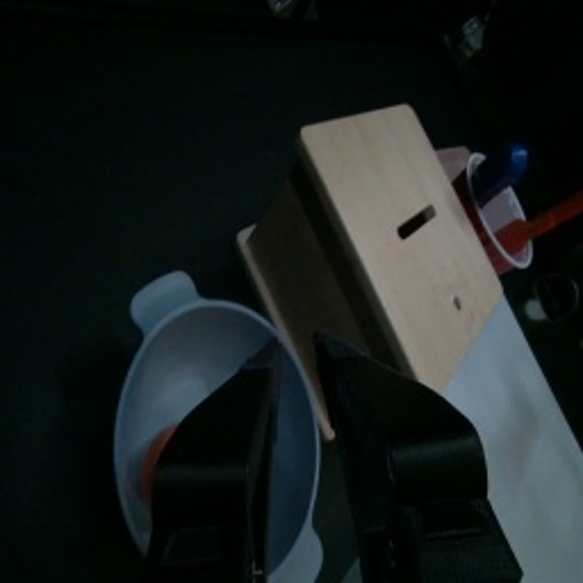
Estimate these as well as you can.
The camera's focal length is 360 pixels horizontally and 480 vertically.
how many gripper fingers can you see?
Two gripper fingers are visible.
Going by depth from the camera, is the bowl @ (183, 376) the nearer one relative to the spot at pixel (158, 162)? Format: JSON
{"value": true}
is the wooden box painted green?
No, it's a plain light wood color.
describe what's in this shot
A dim view past a dark gripper shows a pale blue-grey bowl with an orange-red item in it, a light wooden box or stool with a slot, a white sheet-like surface, and a cup holding blue and red objects.
